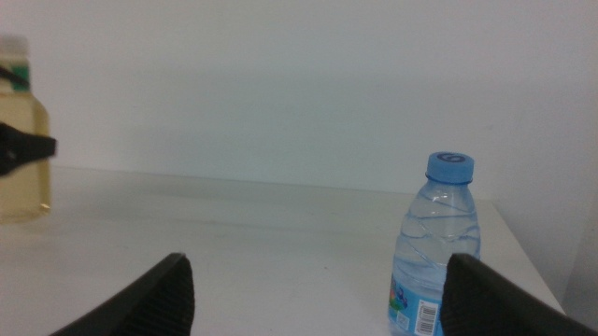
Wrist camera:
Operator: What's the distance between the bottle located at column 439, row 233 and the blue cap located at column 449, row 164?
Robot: about 2.0in
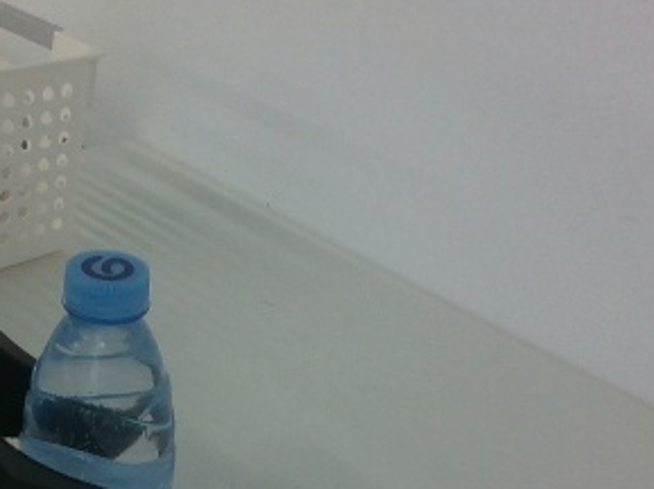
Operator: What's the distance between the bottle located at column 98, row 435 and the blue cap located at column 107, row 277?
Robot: about 2.3in
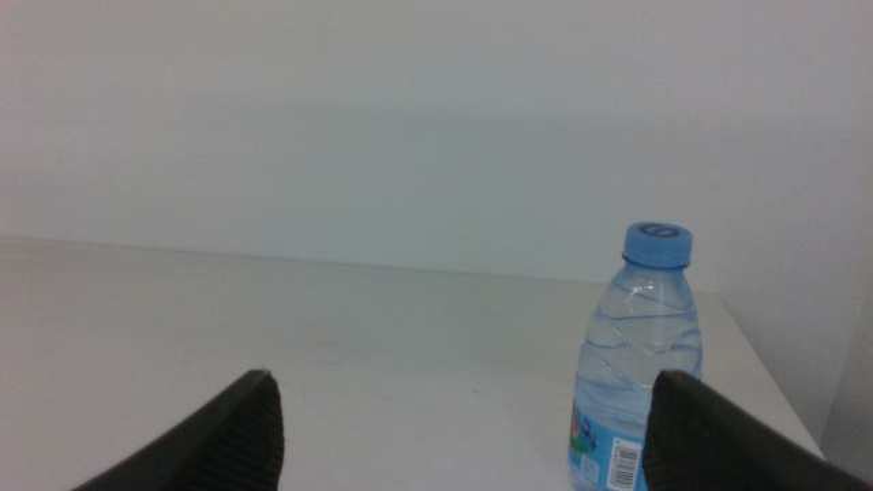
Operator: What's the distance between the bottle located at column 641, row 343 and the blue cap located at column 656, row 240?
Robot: about 2.1in
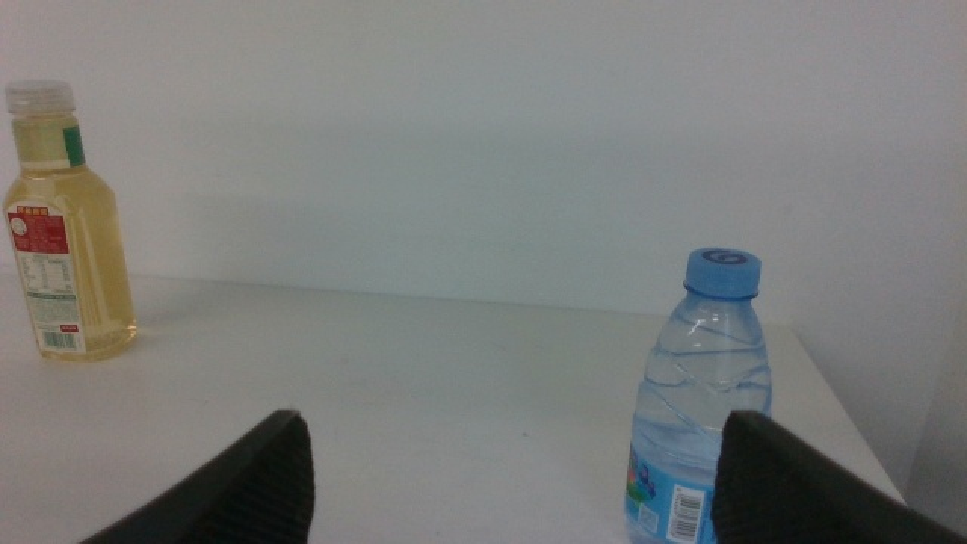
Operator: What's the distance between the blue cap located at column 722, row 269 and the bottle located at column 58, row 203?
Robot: about 17.7in
